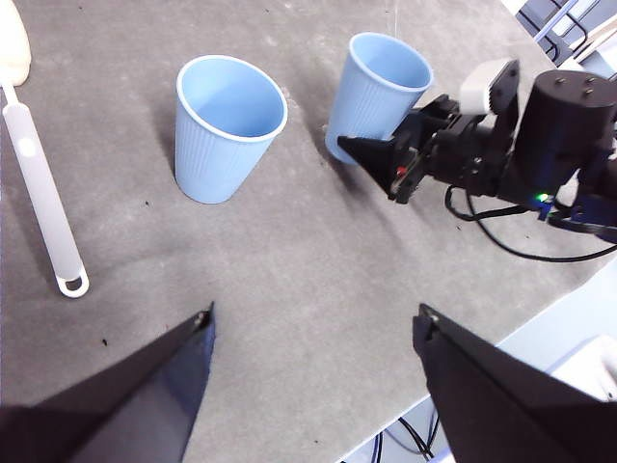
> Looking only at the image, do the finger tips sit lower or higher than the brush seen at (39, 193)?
Lower.
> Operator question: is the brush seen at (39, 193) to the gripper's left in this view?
Yes.
